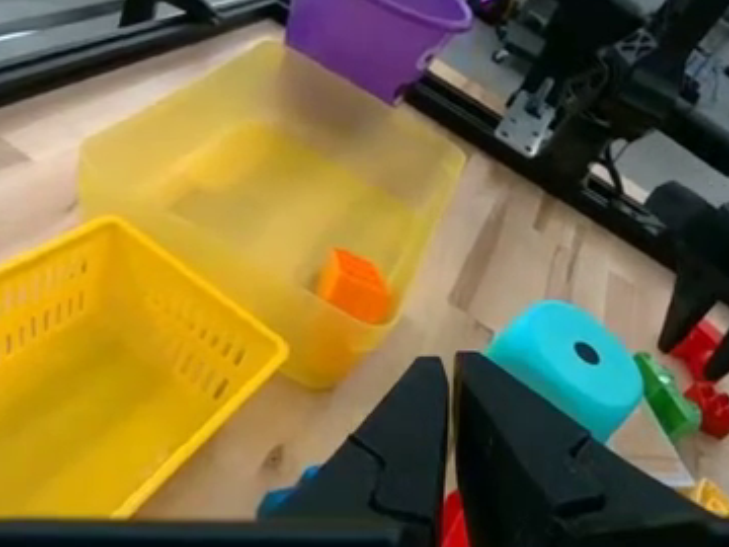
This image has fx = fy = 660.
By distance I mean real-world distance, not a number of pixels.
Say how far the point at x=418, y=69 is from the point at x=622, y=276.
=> The straight-line distance between the point at x=418, y=69 and the point at x=622, y=276 is 28.7 cm.
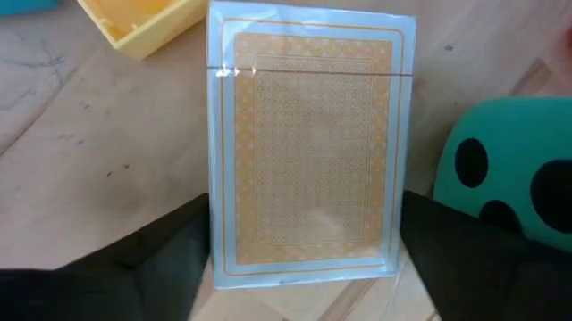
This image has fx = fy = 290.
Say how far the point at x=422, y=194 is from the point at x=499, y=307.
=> The straight-line distance between the point at x=422, y=194 and the point at x=499, y=307 is 5.1 cm.
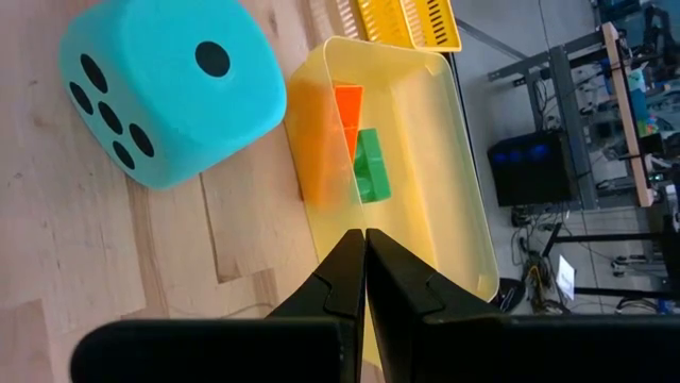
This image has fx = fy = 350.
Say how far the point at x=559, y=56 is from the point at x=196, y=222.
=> The straight-line distance between the point at x=559, y=56 and the point at x=196, y=222 is 293.7 cm.
